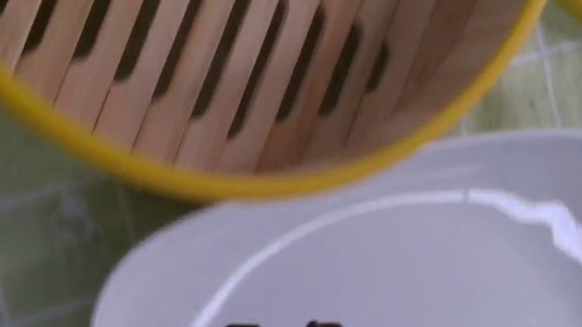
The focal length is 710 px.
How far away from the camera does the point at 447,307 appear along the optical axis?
307 mm

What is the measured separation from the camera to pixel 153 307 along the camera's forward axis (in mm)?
255

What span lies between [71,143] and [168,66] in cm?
6.0

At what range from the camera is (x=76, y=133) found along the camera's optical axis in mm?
192

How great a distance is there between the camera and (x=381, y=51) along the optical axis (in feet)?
0.880

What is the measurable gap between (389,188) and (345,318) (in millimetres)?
56

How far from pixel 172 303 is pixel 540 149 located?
0.177m

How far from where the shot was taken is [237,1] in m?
0.251

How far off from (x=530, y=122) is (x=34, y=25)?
0.702ft

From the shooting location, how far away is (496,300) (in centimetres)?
31.7

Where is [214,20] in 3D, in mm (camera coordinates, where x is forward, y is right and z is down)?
(244, -26, -49)

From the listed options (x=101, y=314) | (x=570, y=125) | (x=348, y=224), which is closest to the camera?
(x=101, y=314)

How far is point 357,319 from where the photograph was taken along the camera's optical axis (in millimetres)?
292

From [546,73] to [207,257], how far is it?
0.176 meters

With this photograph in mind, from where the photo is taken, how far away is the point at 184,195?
0.673 feet

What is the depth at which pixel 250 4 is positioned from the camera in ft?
0.814

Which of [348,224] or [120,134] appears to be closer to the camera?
[120,134]

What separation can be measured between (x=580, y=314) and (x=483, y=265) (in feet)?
0.206

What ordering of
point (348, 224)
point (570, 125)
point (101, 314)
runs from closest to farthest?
point (101, 314) < point (348, 224) < point (570, 125)

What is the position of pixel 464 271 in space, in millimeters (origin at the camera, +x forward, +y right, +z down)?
(309, 74, 46)

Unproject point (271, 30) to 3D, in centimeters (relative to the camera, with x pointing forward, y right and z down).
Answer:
(25.5, -0.7, -4.7)

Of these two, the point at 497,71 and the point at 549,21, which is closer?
the point at 497,71
